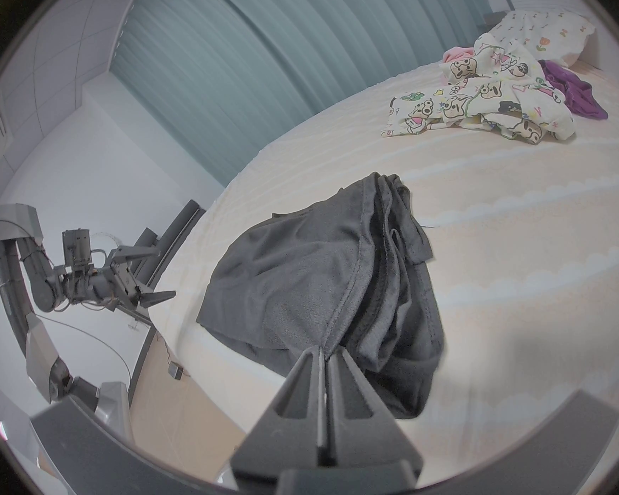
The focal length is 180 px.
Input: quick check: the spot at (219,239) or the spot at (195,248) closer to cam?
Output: the spot at (219,239)
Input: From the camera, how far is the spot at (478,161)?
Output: 149 millimeters
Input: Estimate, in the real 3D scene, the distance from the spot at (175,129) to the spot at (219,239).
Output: 2419 millimeters
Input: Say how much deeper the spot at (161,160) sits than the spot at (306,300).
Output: 1676 millimeters
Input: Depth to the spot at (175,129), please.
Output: 1784 millimeters
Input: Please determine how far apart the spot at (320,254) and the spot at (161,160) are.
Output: 2719 millimeters
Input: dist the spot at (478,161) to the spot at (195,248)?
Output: 795 millimeters
